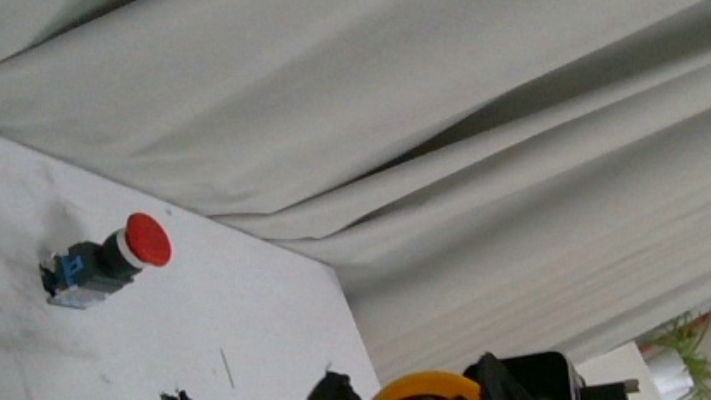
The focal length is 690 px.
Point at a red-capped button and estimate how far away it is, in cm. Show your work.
Location: (114, 251)
Endpoints: (47, 293), (165, 232)
Apparent span = √((165 − 47)² + (293 − 232)²) = 133 px
True span ≈ 8.3 cm
Distance = focal length × true span / apparent span = 690 × 8.3 / 133 = 43.1 cm
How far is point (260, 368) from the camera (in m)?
0.668
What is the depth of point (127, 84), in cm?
43.1
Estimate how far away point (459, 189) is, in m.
0.786
